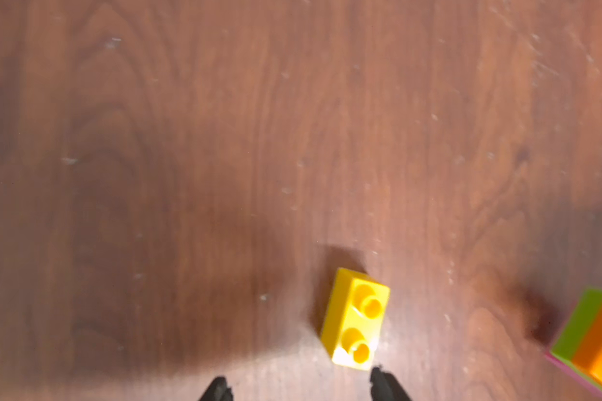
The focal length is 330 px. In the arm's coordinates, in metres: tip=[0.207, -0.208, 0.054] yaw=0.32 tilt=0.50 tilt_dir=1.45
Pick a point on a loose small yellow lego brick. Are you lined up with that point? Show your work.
Loose small yellow lego brick: at (355, 319)
Where the gripper would land: (282, 327)
Offset right in the image ≈ 0.026 m
Offset up in the image ≈ 0.007 m
Image right, in the arm's axes = (cos(yaw), sin(yaw)) = (cos(0.32), sin(0.32)) = (0.949, 0.315)
Image up, in the arm's axes = (-sin(yaw), cos(yaw)) = (-0.315, 0.949)
Move = offset right * image right + offset up * image up = 0.026 * (0.949, 0.315) + 0.007 * (-0.315, 0.949) = (0.022, 0.015) m
Target = tip + move = (0.207, -0.208) + (0.022, 0.015) = (0.229, -0.193) m
Length of the move = sqrt(0.022^2 + 0.015^2) = 0.027 m
Lined up (within 0.02 m)? 0.027 >= 0.02, so no
